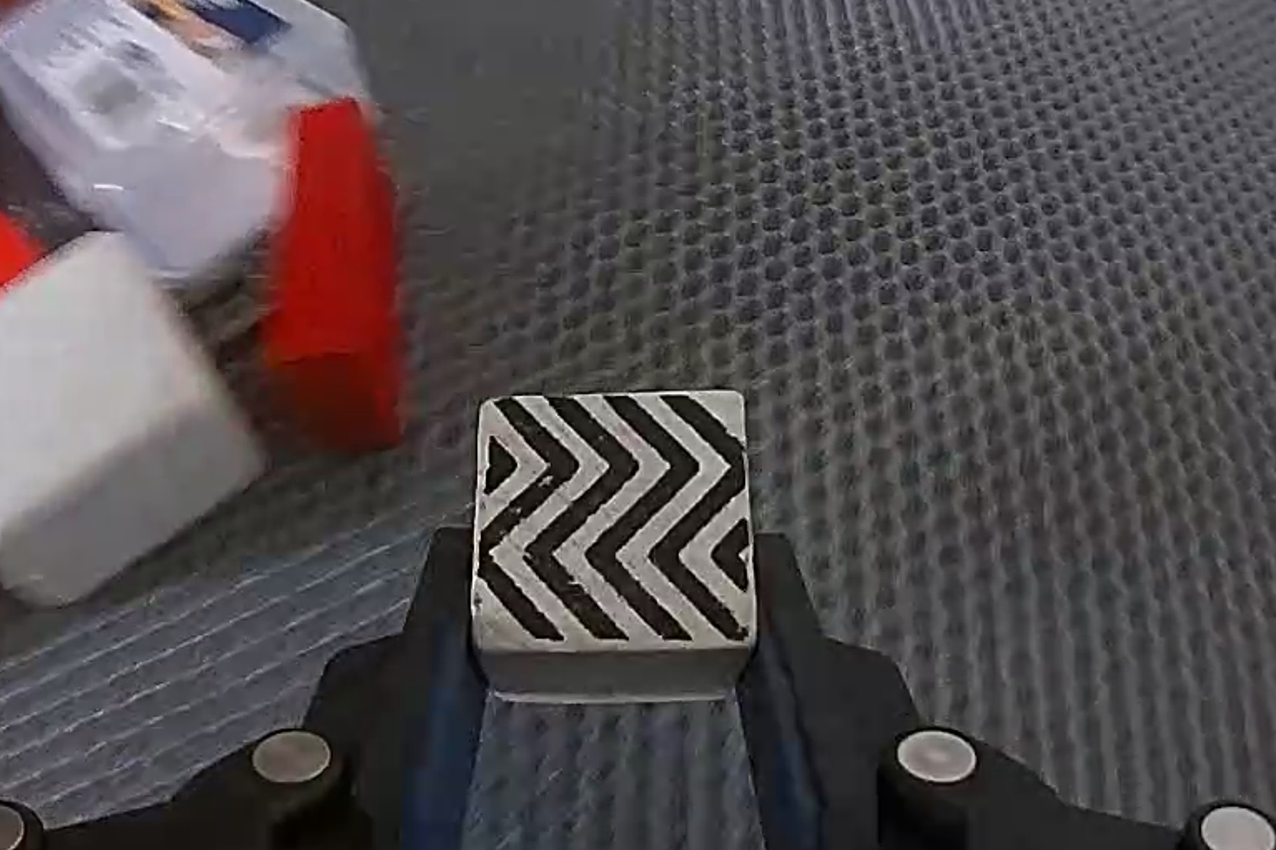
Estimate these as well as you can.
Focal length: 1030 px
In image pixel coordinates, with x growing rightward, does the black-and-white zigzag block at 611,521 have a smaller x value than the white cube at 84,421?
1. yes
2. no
2
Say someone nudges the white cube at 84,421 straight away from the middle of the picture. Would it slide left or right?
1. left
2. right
1
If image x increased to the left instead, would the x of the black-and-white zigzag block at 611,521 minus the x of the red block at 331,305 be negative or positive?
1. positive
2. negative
2
